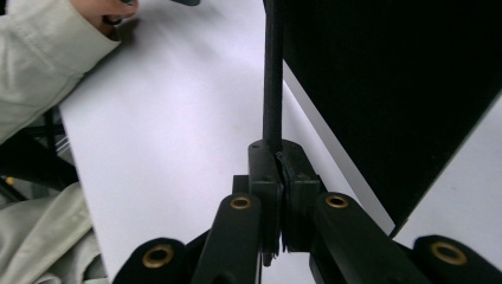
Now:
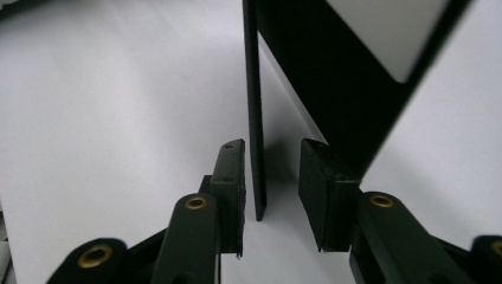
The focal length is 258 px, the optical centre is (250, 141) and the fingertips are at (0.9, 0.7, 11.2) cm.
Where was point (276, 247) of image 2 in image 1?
out of view
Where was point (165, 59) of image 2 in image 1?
[216, 107]
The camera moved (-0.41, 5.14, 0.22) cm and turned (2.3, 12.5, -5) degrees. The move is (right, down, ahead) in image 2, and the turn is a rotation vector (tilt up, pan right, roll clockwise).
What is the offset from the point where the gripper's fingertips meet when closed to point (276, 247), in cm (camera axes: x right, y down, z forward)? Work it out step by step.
Same point in image 1: out of view, so can't triangulate
Depth by eye: about 16.2 cm
Right of the camera = (x - centre x) * depth / focal length = (276 - 250) * 16.2 / 258 = 1.6 cm
Down from the camera = (y - centre y) * depth / focal length = (247 - 141) * 16.2 / 258 = 6.7 cm
From the fingertips = (right, down, depth) - fingertips = (1.6, 6.7, 16.2) - (0.9, 0.7, 11.2) = (0.7, 6.0, 5.0) cm
Would the fingertips close on that exact spot? no
